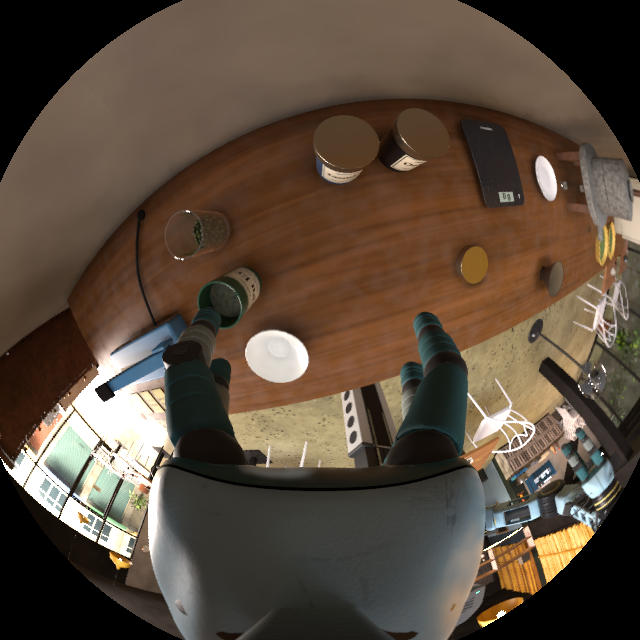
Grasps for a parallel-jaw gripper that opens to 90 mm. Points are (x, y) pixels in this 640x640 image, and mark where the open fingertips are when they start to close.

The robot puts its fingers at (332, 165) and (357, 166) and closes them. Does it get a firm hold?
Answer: No

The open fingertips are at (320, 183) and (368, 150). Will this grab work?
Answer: No

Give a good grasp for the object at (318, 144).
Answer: [[309, 144], [363, 175]]

